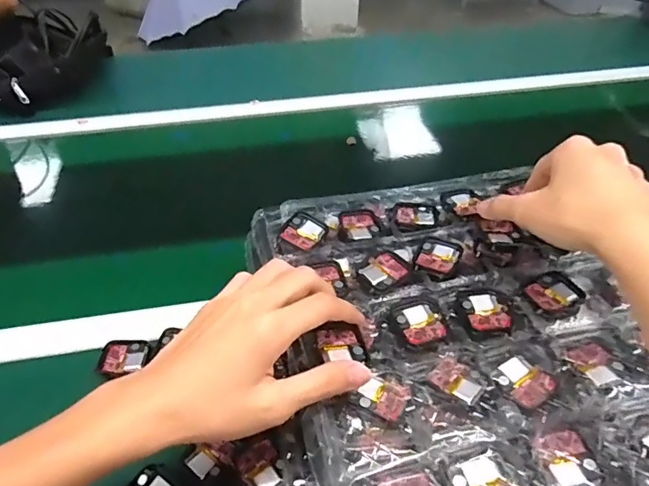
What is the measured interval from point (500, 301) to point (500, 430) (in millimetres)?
110

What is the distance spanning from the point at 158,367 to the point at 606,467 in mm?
285

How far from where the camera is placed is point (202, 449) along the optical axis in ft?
1.248

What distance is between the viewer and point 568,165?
0.368m

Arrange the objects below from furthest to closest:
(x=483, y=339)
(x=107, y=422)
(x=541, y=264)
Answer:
1. (x=541, y=264)
2. (x=483, y=339)
3. (x=107, y=422)

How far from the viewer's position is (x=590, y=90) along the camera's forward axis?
1.284 metres

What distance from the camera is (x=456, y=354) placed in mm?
361

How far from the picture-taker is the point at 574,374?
355 mm

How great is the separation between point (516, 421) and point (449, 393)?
0.149 ft

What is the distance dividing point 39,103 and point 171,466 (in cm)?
70.6

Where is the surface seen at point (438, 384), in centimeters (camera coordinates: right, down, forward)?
(8.1, 10.1, 34.7)

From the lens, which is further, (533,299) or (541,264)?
(541,264)

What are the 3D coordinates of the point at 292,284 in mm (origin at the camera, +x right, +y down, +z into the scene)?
(-22, 29, 337)

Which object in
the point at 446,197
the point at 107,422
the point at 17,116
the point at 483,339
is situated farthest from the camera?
the point at 17,116

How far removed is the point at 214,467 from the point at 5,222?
4.303ft

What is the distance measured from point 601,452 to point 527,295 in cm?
12.8

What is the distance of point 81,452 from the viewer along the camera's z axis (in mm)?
264

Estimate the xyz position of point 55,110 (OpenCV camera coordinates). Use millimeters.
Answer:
(-458, -225, 823)

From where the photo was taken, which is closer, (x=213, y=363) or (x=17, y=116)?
(x=213, y=363)

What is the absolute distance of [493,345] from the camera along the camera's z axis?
0.366 metres

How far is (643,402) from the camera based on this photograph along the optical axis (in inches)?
13.10

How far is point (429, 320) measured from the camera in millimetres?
379

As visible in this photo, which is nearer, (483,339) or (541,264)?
(483,339)
